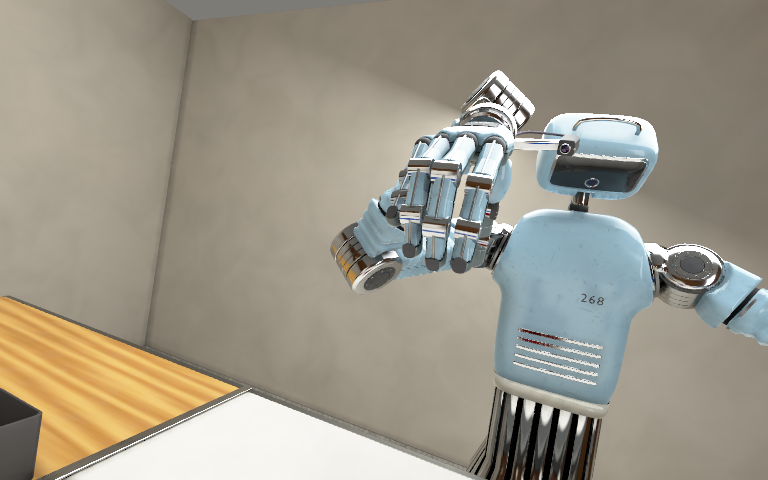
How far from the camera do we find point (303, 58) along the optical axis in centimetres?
237.1

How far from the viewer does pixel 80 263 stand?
2.31m

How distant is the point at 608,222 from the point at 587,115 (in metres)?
0.20

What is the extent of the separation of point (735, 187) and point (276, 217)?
2338mm

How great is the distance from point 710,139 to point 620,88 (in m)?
0.43

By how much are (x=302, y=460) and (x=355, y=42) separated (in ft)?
7.43

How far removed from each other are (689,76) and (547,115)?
0.58 meters

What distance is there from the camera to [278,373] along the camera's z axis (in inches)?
91.92

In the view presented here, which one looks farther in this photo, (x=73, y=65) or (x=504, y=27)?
(x=73, y=65)

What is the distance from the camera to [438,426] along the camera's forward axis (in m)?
1.94

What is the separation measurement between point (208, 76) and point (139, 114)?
0.54 m

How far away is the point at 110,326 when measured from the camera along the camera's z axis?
253.9 centimetres

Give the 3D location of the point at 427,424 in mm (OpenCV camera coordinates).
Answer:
(233, 990, 1965)

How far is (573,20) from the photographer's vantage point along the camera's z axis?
178.7 centimetres

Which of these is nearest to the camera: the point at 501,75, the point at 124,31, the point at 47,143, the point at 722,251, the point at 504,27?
the point at 501,75

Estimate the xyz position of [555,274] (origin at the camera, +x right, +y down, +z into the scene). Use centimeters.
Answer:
(32.7, 6.6, 69.8)

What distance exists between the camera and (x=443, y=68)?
2.02 metres

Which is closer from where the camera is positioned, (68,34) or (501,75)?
(501,75)

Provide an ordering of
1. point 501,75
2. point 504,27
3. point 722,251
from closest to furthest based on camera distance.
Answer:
point 501,75 < point 722,251 < point 504,27

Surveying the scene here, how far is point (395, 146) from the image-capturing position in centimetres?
210.5

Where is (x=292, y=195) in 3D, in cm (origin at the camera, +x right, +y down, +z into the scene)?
(-58.9, -28.6, 235.6)

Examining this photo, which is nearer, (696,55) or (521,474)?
(521,474)

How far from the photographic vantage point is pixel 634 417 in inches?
63.91
